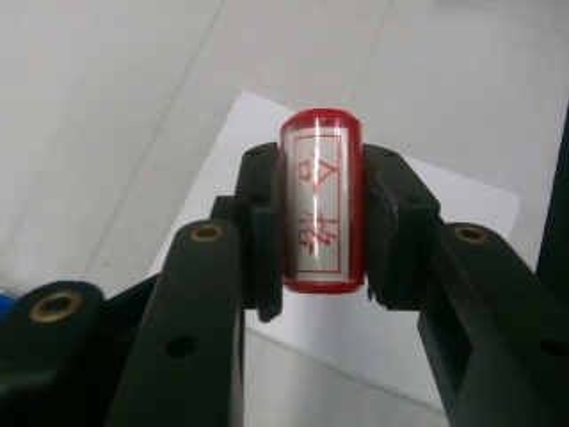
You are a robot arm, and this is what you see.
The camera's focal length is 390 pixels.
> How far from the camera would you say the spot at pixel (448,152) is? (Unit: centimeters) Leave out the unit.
19.4
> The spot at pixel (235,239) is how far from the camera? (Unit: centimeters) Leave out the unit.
7.9
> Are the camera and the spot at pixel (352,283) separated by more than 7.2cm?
yes
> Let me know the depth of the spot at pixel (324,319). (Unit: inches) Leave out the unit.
6.8
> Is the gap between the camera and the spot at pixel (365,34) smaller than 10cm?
no
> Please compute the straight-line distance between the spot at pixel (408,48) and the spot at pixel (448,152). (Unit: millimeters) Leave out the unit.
65
